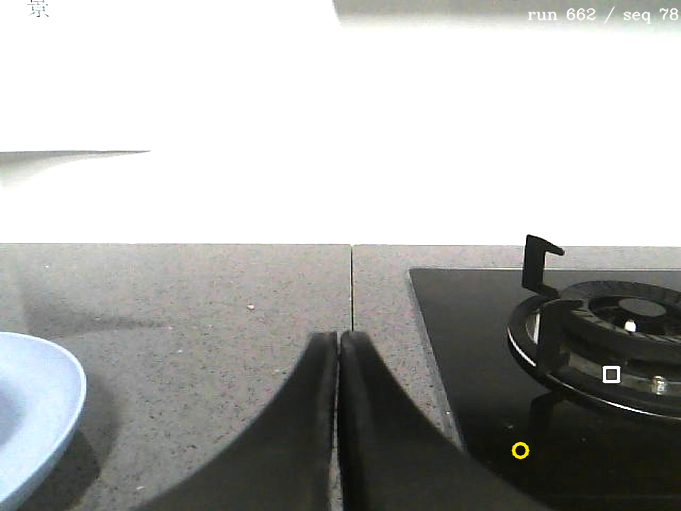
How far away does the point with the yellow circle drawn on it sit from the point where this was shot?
278 mm
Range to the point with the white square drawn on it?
330 mm
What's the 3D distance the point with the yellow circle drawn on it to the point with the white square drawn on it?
94 mm
